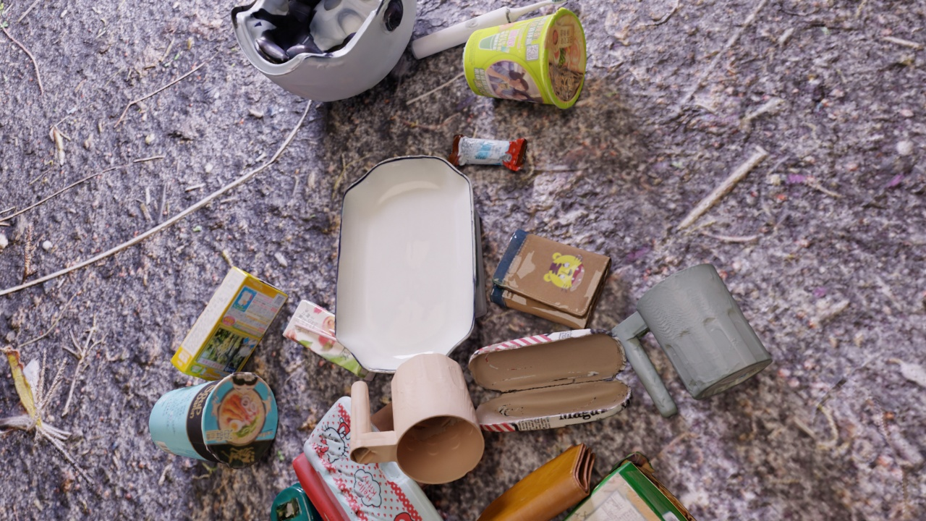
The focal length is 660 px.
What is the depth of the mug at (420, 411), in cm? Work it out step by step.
Edge pixels: (350, 439), (483, 439)
Actual span ≈ 13.2 cm
Span in pixels = 483 − 350 = 133 px
Depth = focal length × actual span ÷ span in pixels = 660 × 13.2 ÷ 133 = 65.5 cm
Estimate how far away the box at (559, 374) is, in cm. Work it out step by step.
Edge pixels: (477, 384), (625, 359)
Actual span ≈ 15.1 cm
Span in pixels = √((625 − 477)² + (384 − 359)²) = 150 px
Depth = focal length × actual span ÷ span in pixels = 660 × 15.1 ÷ 150 = 66.4 cm
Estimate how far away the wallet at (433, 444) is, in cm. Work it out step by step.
Edge pixels: (373, 425), (478, 425)
Actual span ≈ 11.6 cm
Span in pixels = 478 − 373 = 105 px
Depth = focal length × actual span ÷ span in pixels = 660 × 11.6 ÷ 105 = 72.9 cm
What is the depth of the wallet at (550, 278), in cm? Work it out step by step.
Edge pixels: (498, 264), (600, 295)
Actual span ≈ 11.7 cm
Span in pixels = √((600 − 498)² + (295 − 264)²) = 107 px
Depth = focal length × actual span ÷ span in pixels = 660 × 11.7 ÷ 107 = 72.2 cm
